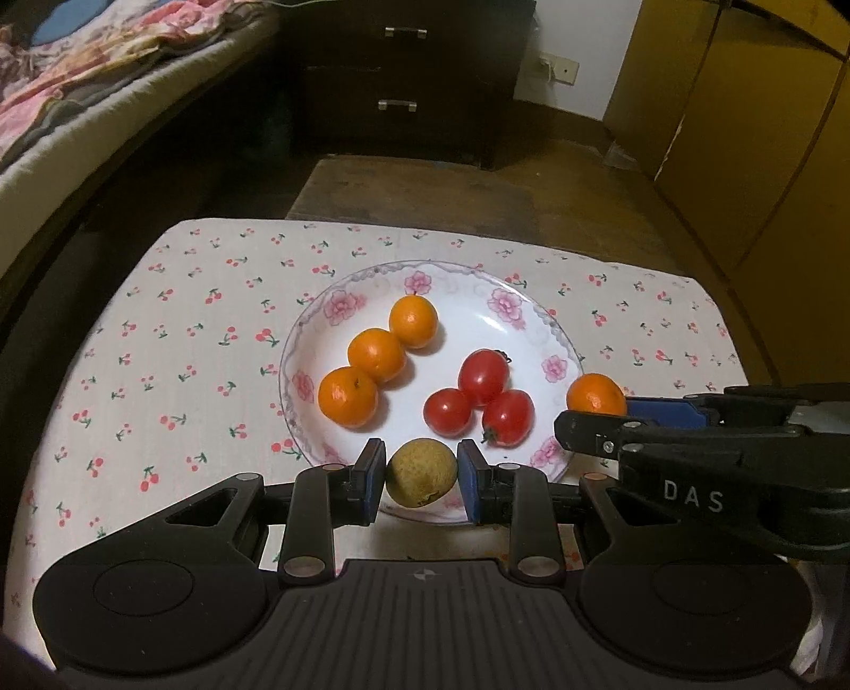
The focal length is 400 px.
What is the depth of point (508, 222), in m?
0.414
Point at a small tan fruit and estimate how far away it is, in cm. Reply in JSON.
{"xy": [423, 468], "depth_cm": 14.7}
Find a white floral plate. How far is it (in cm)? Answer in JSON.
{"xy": [482, 312], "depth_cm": 29.0}
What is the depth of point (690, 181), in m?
0.770
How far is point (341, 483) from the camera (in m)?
0.110
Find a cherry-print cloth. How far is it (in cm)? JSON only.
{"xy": [169, 401], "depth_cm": 22.7}
